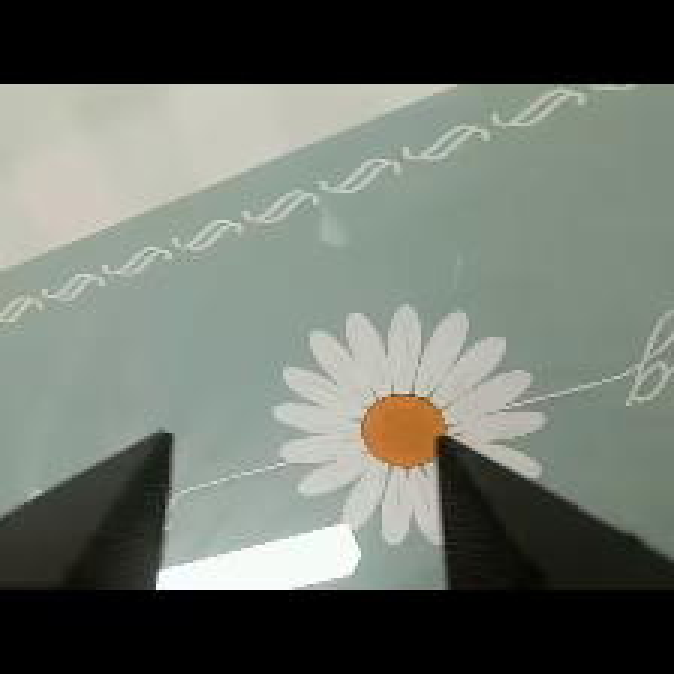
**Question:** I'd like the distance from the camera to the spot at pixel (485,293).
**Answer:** 298 millimetres

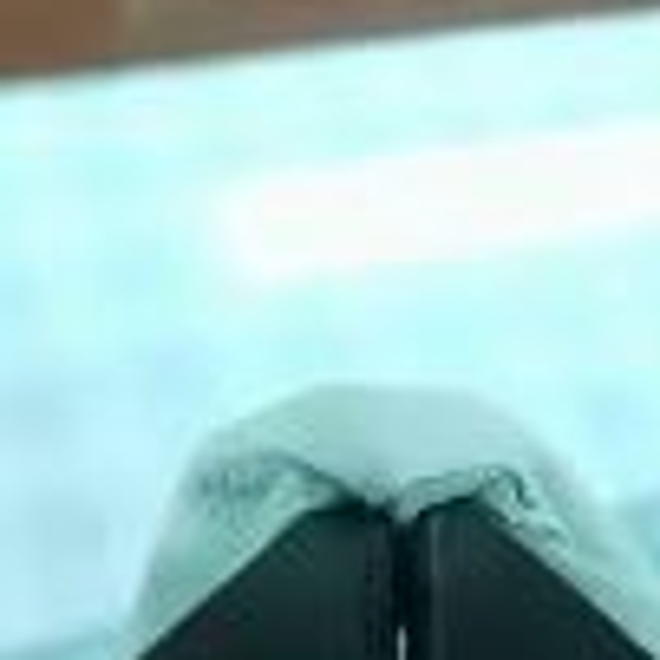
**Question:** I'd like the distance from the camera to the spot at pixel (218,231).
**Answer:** 898 millimetres

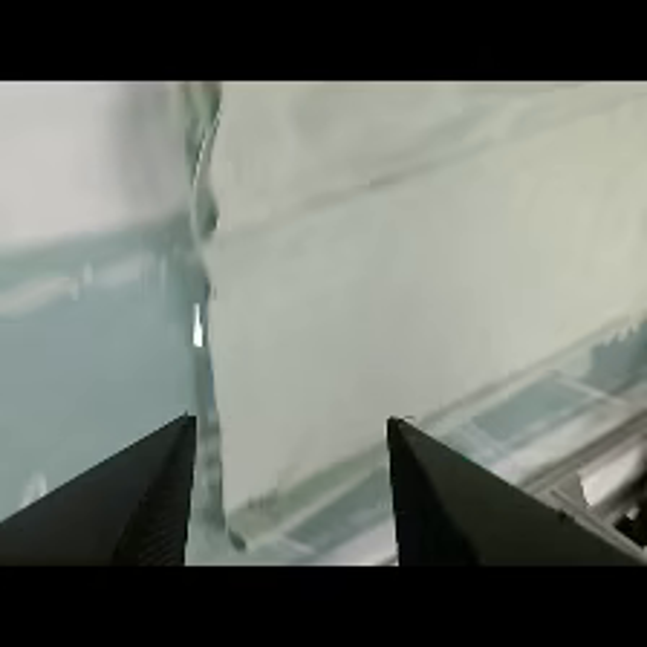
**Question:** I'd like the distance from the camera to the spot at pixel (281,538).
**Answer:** 407 millimetres

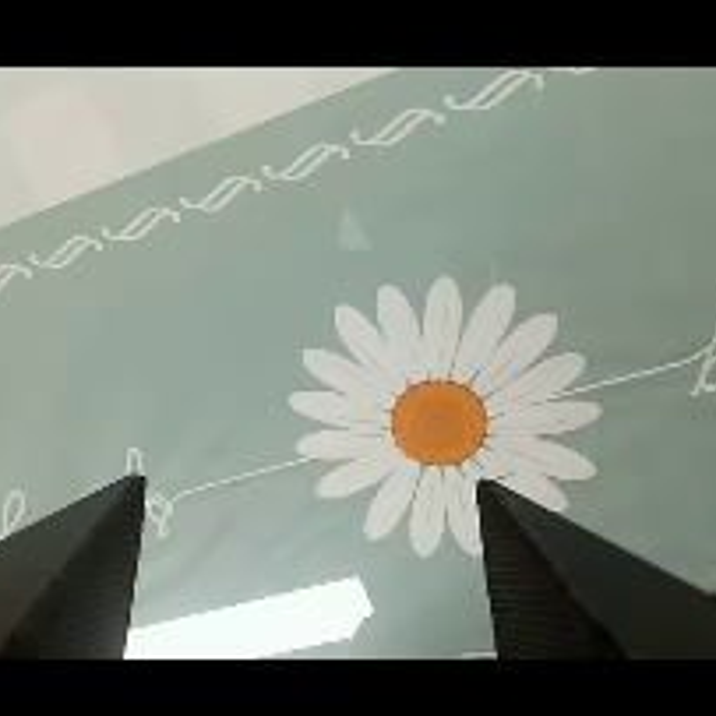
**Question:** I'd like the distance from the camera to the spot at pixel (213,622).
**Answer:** 387 millimetres

